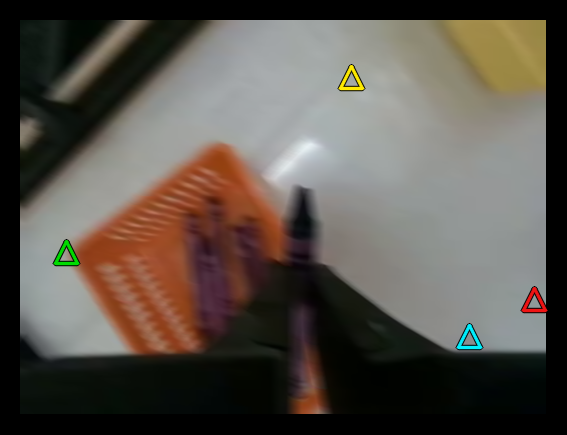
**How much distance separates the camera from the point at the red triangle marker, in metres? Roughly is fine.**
around 0.23 m

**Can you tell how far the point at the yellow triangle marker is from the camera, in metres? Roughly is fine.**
around 0.24 m

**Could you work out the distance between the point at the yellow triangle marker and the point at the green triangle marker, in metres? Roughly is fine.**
around 0.24 m

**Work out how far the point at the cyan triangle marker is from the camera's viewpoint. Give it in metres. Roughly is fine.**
around 0.23 m

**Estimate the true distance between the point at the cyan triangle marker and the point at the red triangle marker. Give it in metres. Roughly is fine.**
around 0.05 m

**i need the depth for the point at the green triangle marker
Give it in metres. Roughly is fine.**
around 0.26 m

